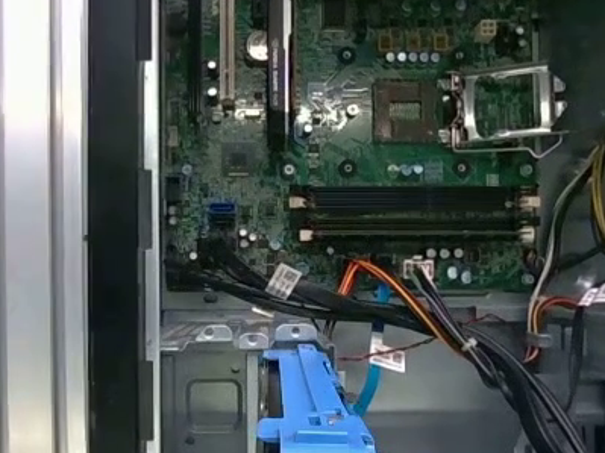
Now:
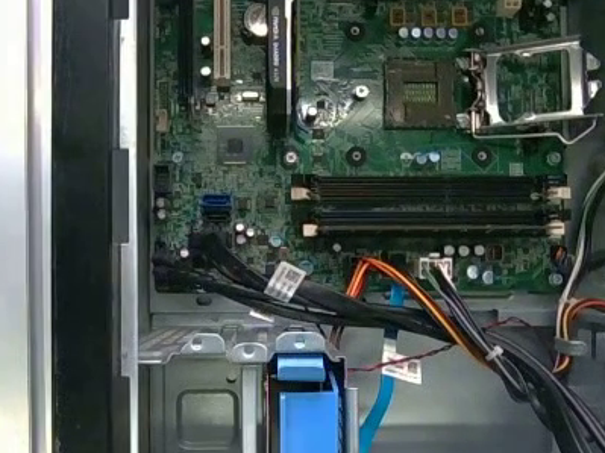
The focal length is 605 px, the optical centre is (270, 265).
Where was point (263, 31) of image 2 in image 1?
[263, 55]
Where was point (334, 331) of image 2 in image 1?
[327, 324]
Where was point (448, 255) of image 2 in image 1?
[430, 257]
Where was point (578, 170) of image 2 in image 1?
[549, 180]
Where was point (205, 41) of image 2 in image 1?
[211, 65]
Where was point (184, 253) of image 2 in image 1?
[193, 256]
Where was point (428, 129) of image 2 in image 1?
[412, 144]
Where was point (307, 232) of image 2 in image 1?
[303, 237]
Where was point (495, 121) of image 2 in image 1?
[472, 137]
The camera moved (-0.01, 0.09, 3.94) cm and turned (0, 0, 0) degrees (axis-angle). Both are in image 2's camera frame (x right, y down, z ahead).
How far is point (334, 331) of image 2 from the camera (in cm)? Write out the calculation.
Same point in image 1: (327, 324)
Lens distortion: small
Corrected for the turn = (327, 324) rotated by (0, 0, 0) degrees = (327, 324)
Disparity in x = 327 - 334 = -7 px, too small to triangulate
Depth ≈ 30.9 cm
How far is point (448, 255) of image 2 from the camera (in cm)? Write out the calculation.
Same point in image 1: (430, 257)
Lens distortion: small
Corrected for the turn = (430, 257) rotated by (0, 0, 0) degrees = (430, 257)
Disparity in x = 430 - 448 = -18 px
Pixels from centre = 430 - 270 = 160 px
Depth = (focal length × move right - pixels from centre × move ahead) / disparity = (605 × (-0.01) - 160 × 3.94) / (-18) = (-6.05 - 630.4) / (-18) = -636.45 / (-18) = 35.4 cm
